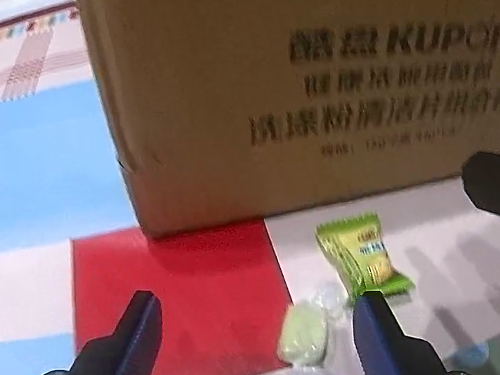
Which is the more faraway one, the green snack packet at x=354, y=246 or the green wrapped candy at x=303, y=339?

The green snack packet

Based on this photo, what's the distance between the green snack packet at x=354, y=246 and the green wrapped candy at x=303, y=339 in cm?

4.9 cm

